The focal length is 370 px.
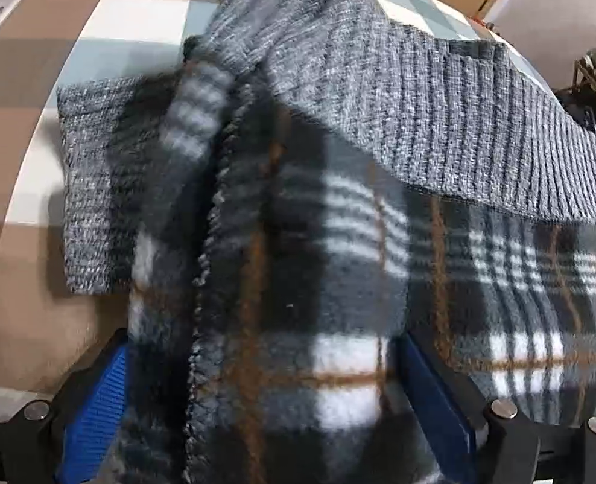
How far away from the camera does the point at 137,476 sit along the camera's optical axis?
79mm

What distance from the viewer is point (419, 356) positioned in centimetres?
9.3

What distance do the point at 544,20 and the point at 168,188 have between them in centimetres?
177.9

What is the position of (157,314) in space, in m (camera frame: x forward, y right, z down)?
(0.093, -0.038, 0.020)

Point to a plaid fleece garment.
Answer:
[330, 309]

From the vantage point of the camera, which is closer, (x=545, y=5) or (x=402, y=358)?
(x=402, y=358)

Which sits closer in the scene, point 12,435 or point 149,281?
point 12,435

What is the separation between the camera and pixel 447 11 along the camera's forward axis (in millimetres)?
398

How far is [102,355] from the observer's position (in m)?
0.083

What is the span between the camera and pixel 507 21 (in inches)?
52.10

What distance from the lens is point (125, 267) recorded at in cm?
10.5

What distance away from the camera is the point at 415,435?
0.096 metres

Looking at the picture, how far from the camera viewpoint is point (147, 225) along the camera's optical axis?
0.315 ft

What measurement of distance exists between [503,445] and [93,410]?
0.287ft

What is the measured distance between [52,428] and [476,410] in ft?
0.296

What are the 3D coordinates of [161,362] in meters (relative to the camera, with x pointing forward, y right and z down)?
(0.091, -0.036, 0.033)

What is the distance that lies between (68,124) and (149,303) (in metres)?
0.078

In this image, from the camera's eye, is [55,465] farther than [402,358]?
No
